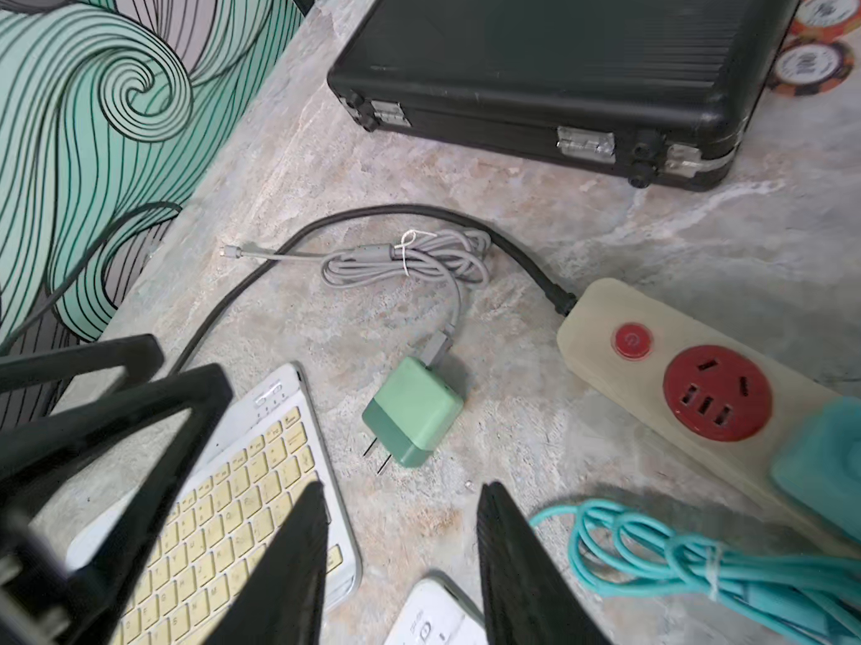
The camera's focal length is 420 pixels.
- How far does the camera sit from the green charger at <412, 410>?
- About 23.4 cm
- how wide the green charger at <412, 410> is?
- About 4.3 cm
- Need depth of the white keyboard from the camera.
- About 29.9 cm
